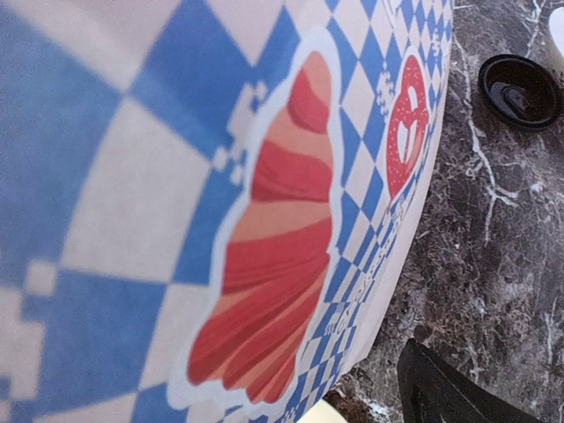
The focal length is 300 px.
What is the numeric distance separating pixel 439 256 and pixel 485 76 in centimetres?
17.7

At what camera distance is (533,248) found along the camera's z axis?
19.3 cm

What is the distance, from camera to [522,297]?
0.621 ft

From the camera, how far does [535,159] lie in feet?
0.67

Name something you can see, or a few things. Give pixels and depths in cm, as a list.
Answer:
- loose round black lid (519, 89): 21.4 cm

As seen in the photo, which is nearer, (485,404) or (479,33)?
(485,404)

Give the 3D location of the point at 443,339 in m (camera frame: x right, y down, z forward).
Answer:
(0.142, 0.106, 0.209)

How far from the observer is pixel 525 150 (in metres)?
0.21

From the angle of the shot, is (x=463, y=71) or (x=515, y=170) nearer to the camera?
(x=515, y=170)

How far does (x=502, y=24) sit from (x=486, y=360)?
1.175ft

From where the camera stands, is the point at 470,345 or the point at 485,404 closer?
the point at 485,404

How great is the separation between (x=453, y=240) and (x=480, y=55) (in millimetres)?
204

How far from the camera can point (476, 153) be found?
229 mm

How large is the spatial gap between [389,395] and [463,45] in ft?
1.17

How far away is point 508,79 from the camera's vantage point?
220 mm

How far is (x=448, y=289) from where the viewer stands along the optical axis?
0.713 ft

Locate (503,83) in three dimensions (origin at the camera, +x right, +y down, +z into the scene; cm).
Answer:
(23.1, -12.9, 22.3)

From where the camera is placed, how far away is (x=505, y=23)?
232mm
